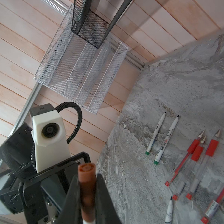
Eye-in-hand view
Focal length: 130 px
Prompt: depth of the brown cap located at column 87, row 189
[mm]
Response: 75

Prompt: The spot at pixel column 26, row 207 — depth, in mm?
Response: 136

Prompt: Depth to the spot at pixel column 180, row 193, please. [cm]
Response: 28.6

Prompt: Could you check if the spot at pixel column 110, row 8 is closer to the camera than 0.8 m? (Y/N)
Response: Y

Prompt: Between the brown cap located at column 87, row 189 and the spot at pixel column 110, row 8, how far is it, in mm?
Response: 613

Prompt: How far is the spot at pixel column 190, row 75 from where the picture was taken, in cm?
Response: 41.2

